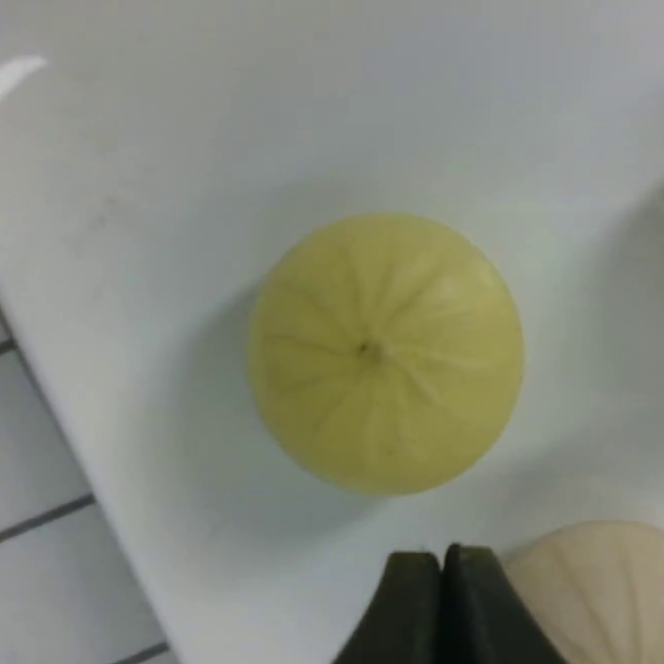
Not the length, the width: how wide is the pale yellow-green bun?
5.4 cm.
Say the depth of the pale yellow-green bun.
16.3 cm.
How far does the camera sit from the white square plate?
20.0 cm.
